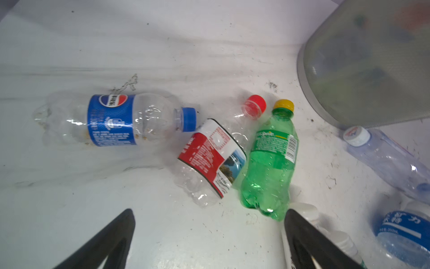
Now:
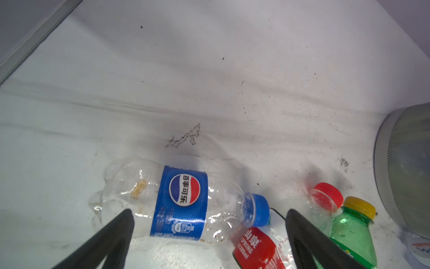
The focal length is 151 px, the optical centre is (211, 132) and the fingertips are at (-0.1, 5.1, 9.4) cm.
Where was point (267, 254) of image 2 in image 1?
[199, 143]
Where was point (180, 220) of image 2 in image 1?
[111, 117]
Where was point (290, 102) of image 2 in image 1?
[214, 47]
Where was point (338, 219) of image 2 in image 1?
[268, 120]
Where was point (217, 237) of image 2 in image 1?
[149, 131]
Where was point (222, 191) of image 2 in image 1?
[149, 102]
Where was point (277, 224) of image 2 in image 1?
[207, 124]
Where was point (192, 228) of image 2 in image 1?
[123, 123]
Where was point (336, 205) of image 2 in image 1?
[261, 108]
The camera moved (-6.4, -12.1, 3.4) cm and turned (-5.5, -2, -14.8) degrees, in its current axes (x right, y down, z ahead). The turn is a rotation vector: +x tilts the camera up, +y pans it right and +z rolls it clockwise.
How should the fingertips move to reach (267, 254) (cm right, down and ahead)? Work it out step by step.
Same point in image 1: (199, 143)
Lens distortion: small
Without the rotation = (199, 143) rotated by (5.5, 2, 14.8) degrees = (204, 126)
Shift in y = 126 - 254 = -128 px
Pixels from centre = 126 - 132 = -6 px
Depth = (focal length · move down - pixels from centre · move ahead) / shift = (151 · (-12.1) - (-6) · 3.4) / (-128) = (-1827.1 - (-20.4)) / (-128) = -1806.7 / (-128) = 14.1 cm
Right of the camera ≈ 5.3 cm
Down from the camera ≈ 10.7 cm
Offset = (right, down, depth) - fingertips = (5.3, 10.7, 14.1) - (-0.1, 5.1, 9.4) = (5.4, 5.6, 4.7) cm
Is that point where the fingertips would close? no
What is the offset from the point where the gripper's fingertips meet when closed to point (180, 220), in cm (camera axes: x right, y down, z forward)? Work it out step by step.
Same point in image 1: (111, 117)
Lens distortion: small
Without the rotation = (111, 117) rotated by (5.5, 2, 14.8) degrees = (125, 78)
Shift in y = 78 - 220 = -142 px
Pixels from centre = 78 - 132 = -54 px
Depth = (focal length · move down - pixels from centre · move ahead) / shift = (151 · (-12.1) - (-54) · 3.4) / (-142) = (-1827.1 - (-183.6)) / (-142) = -1643.5 / (-142) = 11.6 cm
Right of the camera ≈ -2.3 cm
Down from the camera ≈ 6.4 cm
Offset = (right, down, depth) - fingertips = (-2.3, 6.4, 11.6) - (-0.1, 5.1, 9.4) = (-2.2, 1.3, 2.2) cm
Is that point where the fingertips would close? no
